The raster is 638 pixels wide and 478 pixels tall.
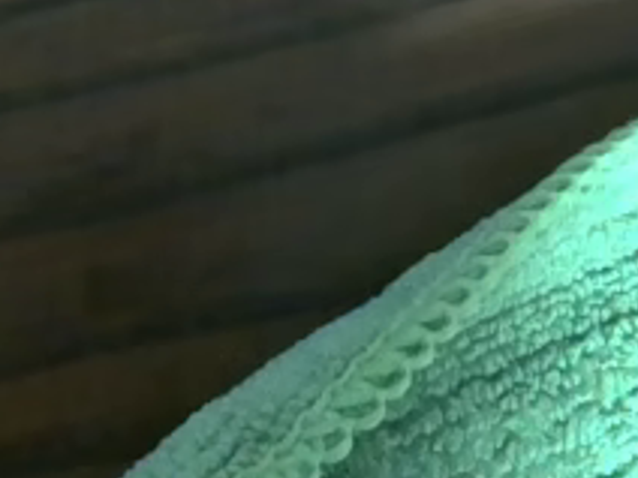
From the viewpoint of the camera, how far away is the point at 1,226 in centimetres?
9.2

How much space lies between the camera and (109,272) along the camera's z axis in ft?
0.310

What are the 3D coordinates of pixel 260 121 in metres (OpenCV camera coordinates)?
(-0.006, -0.012, 0.098)

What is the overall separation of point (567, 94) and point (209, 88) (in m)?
0.039

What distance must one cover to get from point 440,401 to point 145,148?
38 millimetres

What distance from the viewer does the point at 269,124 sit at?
0.321 ft

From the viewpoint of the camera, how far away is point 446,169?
102 millimetres

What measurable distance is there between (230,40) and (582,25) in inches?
1.52

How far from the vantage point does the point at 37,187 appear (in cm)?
9.3

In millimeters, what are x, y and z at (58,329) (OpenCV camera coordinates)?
(-25, 9, 94)

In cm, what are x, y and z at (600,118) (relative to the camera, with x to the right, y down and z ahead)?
(3.1, -1.3, 10.6)

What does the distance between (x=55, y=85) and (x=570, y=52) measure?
0.177 ft

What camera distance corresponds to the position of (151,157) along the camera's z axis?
9.5cm

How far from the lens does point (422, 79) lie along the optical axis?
0.333 ft

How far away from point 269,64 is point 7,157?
0.027 m

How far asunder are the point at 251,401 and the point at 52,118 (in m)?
0.033

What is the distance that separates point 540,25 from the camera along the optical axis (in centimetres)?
10.4

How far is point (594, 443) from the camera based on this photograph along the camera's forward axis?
0.331ft
